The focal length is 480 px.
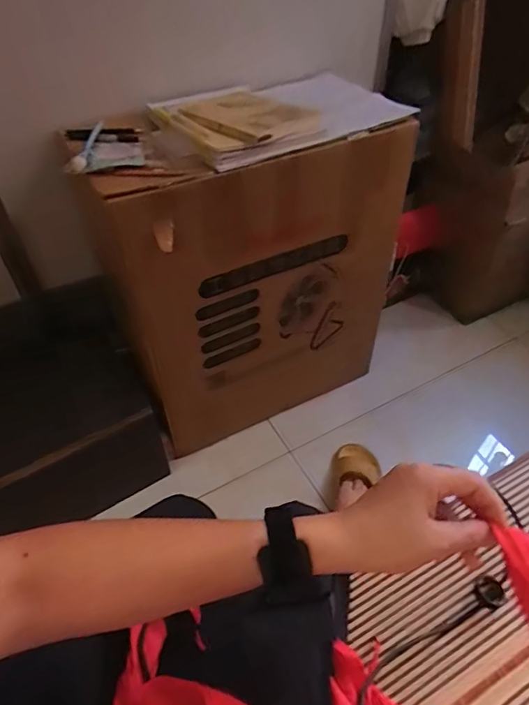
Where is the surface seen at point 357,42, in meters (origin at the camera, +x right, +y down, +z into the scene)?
(0.225, -0.748, 1.150)

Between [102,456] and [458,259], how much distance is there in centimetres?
108.8

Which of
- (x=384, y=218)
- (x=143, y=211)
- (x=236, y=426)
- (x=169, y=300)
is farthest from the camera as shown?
(x=236, y=426)

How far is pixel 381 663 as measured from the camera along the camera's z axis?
489 millimetres

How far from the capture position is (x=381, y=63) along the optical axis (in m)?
1.181

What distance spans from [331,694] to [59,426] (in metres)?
1.138

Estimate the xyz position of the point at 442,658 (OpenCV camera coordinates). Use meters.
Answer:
(0.183, 0.314, 0.489)

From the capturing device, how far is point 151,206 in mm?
722

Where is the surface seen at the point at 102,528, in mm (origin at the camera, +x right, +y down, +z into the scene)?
(-112, 122, 329)

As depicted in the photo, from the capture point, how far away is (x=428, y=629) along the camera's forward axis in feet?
1.667

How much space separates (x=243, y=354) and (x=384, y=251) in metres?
0.379

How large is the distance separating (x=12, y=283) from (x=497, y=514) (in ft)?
4.278

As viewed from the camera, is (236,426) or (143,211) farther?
(236,426)

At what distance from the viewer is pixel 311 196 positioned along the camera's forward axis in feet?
2.807

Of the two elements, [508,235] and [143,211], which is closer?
[143,211]

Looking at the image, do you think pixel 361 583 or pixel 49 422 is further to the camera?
pixel 49 422

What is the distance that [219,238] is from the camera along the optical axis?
82.1cm

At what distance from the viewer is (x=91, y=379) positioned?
1321 mm

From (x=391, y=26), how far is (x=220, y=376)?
0.940 meters

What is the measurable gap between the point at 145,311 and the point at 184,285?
8.9cm

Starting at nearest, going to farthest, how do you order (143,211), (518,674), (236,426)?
1. (518,674)
2. (143,211)
3. (236,426)

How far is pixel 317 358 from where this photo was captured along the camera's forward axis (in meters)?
1.180

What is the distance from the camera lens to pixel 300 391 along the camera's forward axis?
1237 mm
